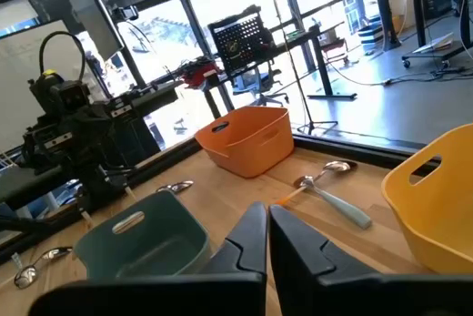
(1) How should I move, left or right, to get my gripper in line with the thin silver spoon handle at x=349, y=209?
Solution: Right.
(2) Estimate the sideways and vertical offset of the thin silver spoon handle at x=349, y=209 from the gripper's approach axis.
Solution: Right: 4.5in, then down: 4.7in.
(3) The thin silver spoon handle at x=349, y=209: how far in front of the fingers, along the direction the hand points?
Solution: 8.5in.
